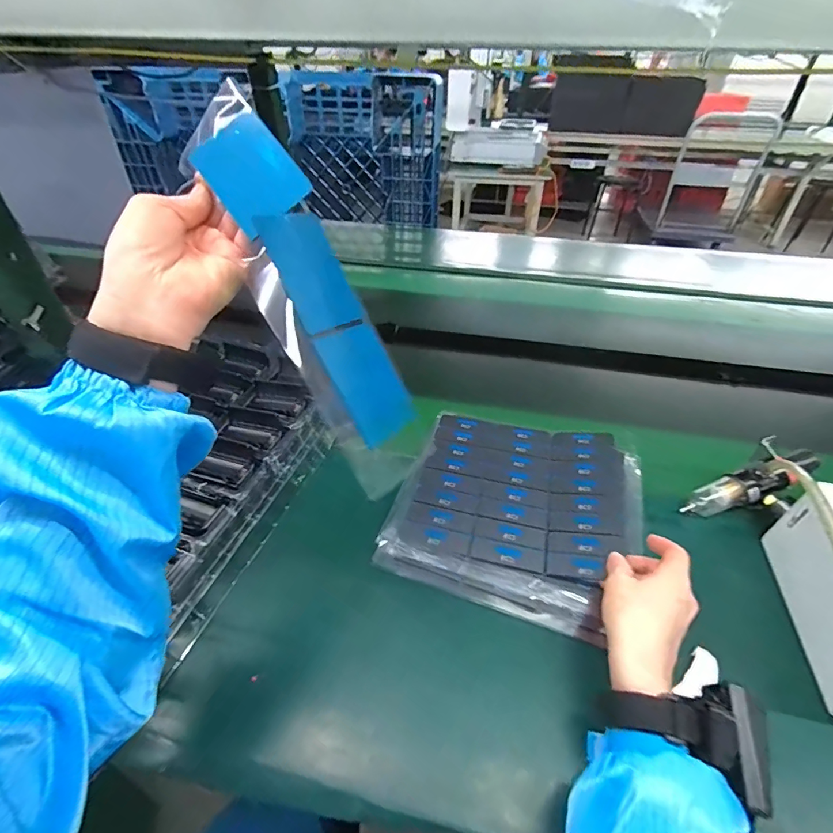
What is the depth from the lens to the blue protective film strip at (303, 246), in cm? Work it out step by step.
Edges: (207, 107), (394, 435)
True size across the view ≈ 23.4 cm
Apparent size = √((394 - 207)² + (435 - 107)²) = 378 px
Focal length ≈ 440 px
Depth = focal length × true size / apparent size = 440 × 23.4 / 378 = 27.2 cm
